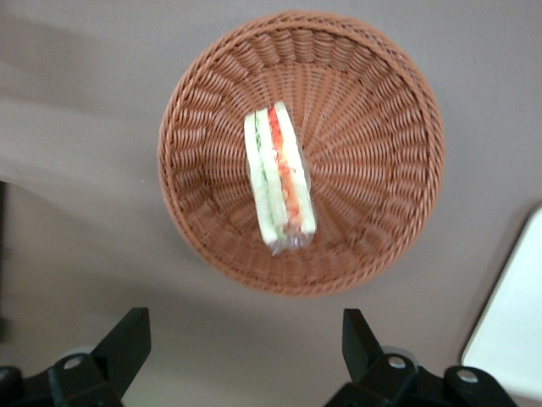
### Say the depth of the sandwich near [279, 178].
about 29.7 cm

### Determine whether the spot at [105, 359] or the basket near [373, 103] is closer to the camera.
the spot at [105, 359]

### Depth reading at the spot at [105, 134]?
about 39.2 cm

### Quick check: how far is the spot at [273, 296] from the sandwich near [279, 178]?
about 20.5 cm

### From the camera, how far is the spot at [424, 349]?
about 45.3 cm

### Please determine whether the spot at [66, 226] is closer to the camera than the spot at [304, 74].
no

### What's the camera depth reading for the spot at [493, 174]?
about 38.4 cm

### Distance of the spot at [273, 296] from the lens?
about 44.1 cm

